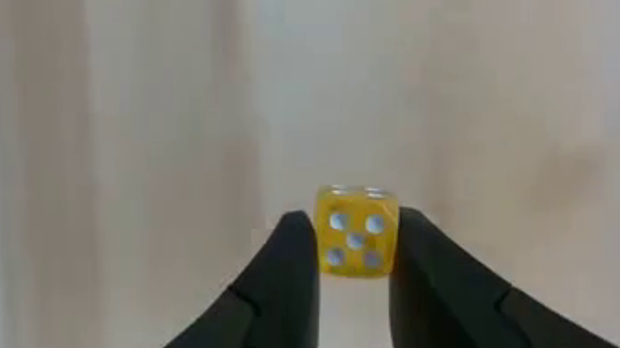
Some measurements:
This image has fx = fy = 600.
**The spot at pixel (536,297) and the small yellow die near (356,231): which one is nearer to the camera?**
small yellow die near (356,231)

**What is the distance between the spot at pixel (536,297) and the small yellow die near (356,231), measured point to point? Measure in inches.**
3.1

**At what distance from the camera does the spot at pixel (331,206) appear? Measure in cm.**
10.2

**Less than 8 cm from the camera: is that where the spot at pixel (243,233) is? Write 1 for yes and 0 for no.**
0

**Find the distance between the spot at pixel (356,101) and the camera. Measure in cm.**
15.4

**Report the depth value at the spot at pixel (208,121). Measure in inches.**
6.0

